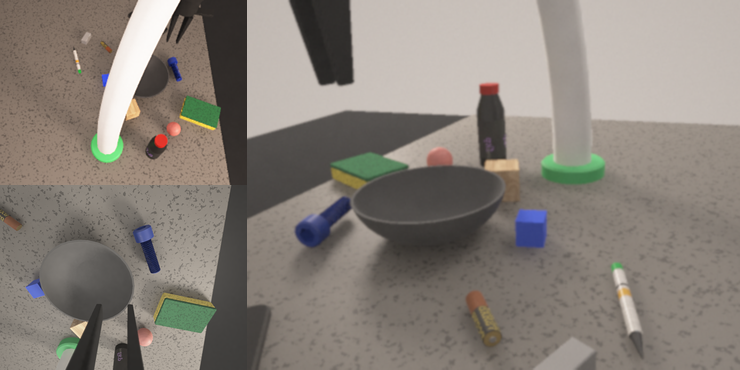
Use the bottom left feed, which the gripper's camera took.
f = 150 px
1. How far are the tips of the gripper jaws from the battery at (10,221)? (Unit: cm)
It's 24.5 cm.
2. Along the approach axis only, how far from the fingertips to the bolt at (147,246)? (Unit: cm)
About 14.0 cm.
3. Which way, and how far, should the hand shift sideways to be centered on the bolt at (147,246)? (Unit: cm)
That's 4.5 cm right.
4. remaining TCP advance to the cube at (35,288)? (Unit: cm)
Around 13.8 cm forward.
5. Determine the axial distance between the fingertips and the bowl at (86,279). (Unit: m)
Estimated 0.161 m.
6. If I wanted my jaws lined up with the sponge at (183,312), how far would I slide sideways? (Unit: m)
It's 0.128 m right.
